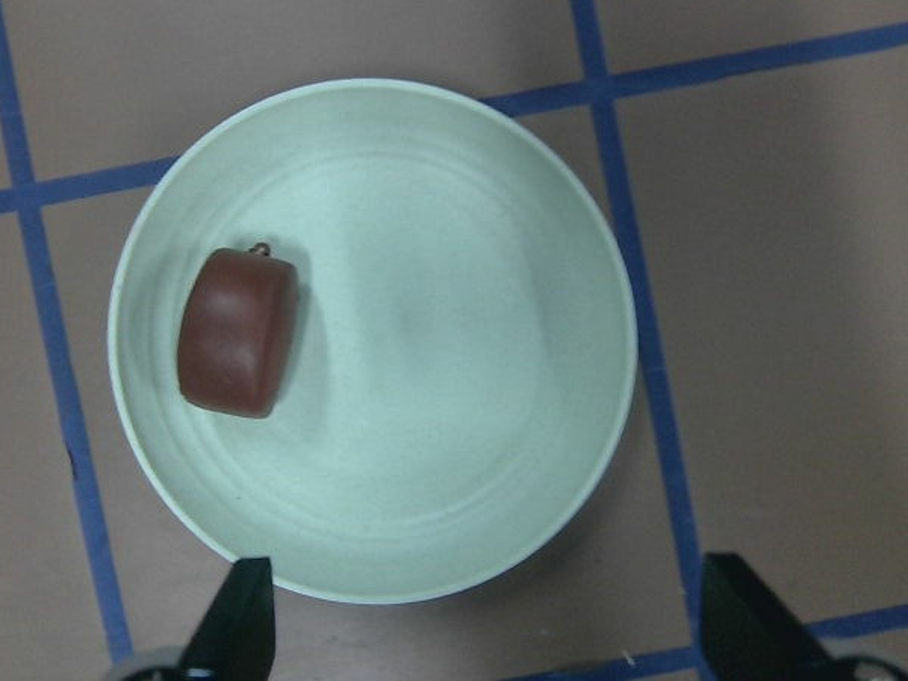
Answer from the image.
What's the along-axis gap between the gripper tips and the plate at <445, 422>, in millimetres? Approximately 128 millimetres.
